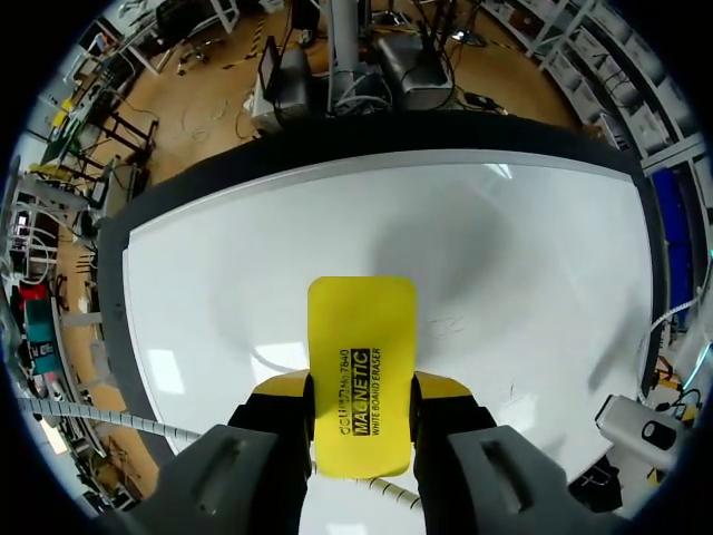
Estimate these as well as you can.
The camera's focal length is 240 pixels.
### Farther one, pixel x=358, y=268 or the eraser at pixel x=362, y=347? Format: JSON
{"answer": "pixel x=358, y=268"}

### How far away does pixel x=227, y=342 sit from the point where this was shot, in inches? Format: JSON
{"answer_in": 7}

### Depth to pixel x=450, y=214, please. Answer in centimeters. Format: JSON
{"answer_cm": 19}

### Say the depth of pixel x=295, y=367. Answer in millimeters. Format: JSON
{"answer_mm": 187}

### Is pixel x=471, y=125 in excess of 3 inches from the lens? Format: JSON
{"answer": true}

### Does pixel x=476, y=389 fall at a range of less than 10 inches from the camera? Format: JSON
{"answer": true}

